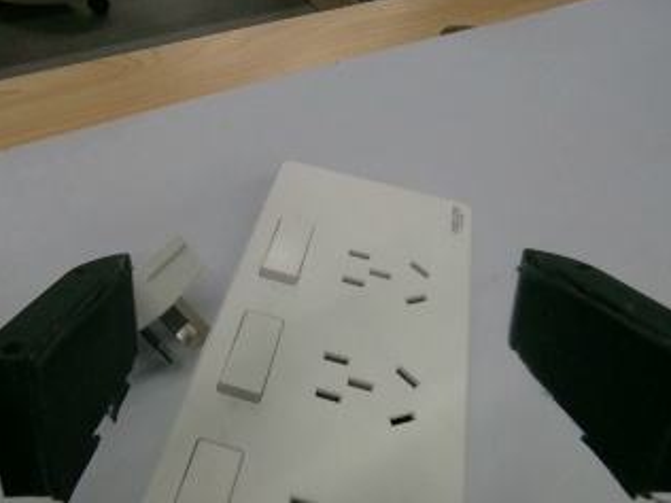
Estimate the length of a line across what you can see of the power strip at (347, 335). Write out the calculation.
Real span: about 8.7 cm
Edge pixels: (211, 331), (466, 339)
Span in pixels = sqrt((466 - 211)^2 + (339 - 331)^2) = 255 px
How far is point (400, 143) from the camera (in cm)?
25.6
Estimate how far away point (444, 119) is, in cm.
27.1
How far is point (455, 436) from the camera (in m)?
0.138
